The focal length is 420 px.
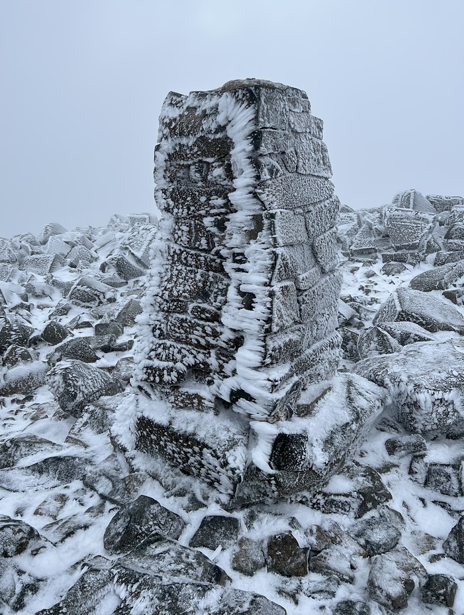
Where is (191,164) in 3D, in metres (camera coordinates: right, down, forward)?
(-0.20, -0.71, 2.06)

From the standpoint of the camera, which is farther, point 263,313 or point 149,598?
point 263,313

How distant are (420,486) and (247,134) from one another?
1.96 m

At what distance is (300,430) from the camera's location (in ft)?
6.36

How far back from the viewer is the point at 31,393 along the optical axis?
3457 mm

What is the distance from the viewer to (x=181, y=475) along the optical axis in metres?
2.22

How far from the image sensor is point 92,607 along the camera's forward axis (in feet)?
5.03

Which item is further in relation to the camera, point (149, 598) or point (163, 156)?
point (163, 156)

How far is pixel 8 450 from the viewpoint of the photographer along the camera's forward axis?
2549 millimetres

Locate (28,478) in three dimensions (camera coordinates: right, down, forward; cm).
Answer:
(-116, 97, 236)

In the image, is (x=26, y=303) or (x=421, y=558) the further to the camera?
(x=26, y=303)

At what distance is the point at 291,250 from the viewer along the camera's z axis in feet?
6.55

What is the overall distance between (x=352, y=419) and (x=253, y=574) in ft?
2.94

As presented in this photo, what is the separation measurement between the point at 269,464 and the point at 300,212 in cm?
122

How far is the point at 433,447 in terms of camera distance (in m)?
2.39

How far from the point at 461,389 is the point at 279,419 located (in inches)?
45.5

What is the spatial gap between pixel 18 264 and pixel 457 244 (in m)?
7.19

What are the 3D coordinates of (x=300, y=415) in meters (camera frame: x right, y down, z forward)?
(0.36, 0.57, 2.18)

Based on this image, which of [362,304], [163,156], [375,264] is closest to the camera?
[163,156]

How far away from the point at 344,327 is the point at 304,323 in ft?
7.02

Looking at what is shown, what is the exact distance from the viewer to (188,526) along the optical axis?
1.97 metres

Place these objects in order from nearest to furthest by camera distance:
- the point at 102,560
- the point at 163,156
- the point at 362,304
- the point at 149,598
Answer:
the point at 149,598, the point at 102,560, the point at 163,156, the point at 362,304

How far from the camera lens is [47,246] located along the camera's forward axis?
27.5 ft
